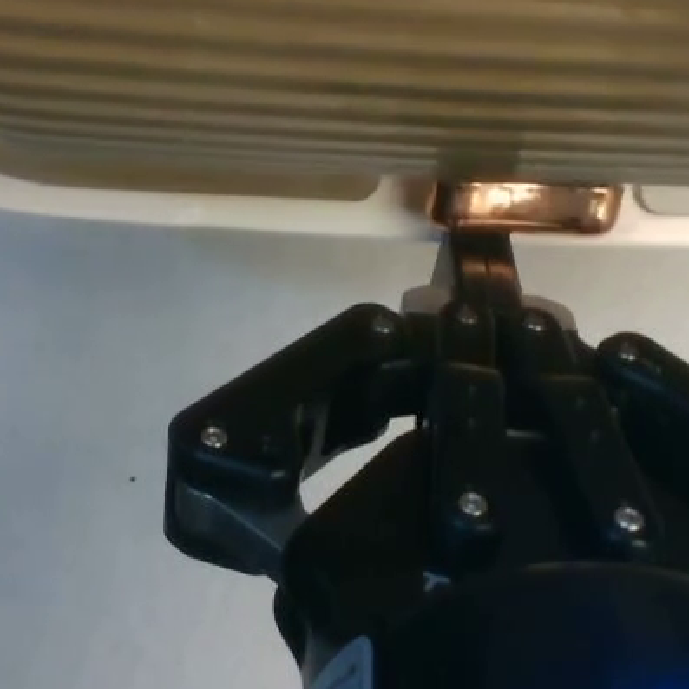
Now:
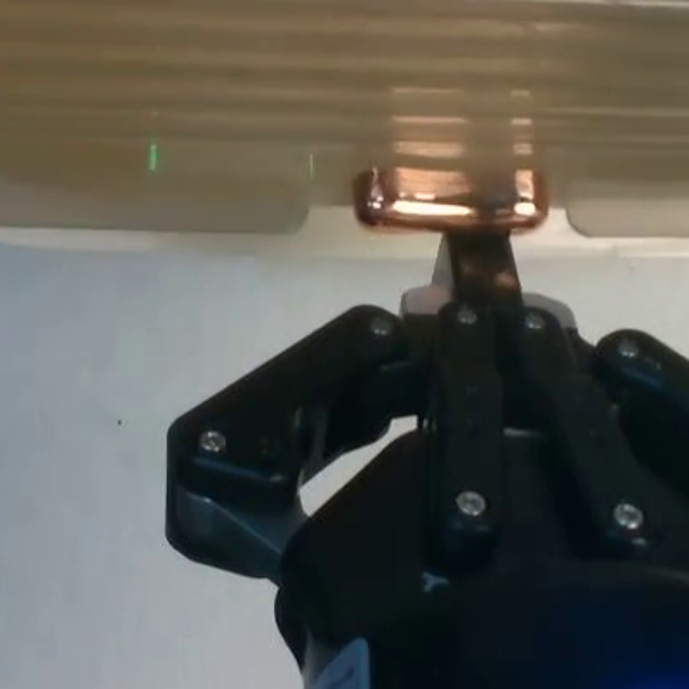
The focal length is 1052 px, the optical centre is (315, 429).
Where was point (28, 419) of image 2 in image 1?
[25, 470]
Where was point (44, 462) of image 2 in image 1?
[41, 523]
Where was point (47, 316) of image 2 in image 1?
[54, 348]
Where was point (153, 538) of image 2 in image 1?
[166, 618]
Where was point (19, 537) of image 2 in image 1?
[8, 612]
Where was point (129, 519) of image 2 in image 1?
[138, 594]
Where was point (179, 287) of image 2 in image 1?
[210, 318]
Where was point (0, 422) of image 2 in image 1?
out of view
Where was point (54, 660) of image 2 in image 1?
out of view
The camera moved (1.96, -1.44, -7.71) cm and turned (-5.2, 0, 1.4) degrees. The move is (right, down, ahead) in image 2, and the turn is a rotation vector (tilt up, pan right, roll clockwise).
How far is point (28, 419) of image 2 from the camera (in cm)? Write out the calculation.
Same point in image 1: (25, 470)
Lens distortion: small
With the camera's turn undone = (25, 470) rotated by (5.2, 0, -1.4) degrees = (25, 382)
Disparity in y = 382 − 419 = -37 px
Pixels from centre = 382 − 429 = -47 px
Depth = (focal length × move down − pixels from centre × move ahead) ÷ disparity = (1052 × (-1.44) − (-47) × (-7.71)) ÷ (-37) = (-1514.88 − 362.37) ÷ (-37) = -1877.25 ÷ (-37) = 50.7 cm
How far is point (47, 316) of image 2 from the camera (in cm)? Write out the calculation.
Same point in image 1: (54, 348)
Lens distortion: small
With the camera's turn undone = (54, 348) rotated by (5.2, 0, -1.4) degrees = (48, 258)
Disparity in y = 258 − 316 = -58 px
Pixels from centre = 258 − 429 = -171 px
Depth = (focal length × move down − pixels from centre × move ahead) ÷ disparity = (1052 × (-1.44) − (-171) × (-7.71)) ÷ (-58) = (-1514.88 − 1318.41) ÷ (-58) = -2833.29 ÷ (-58) = 48.8 cm
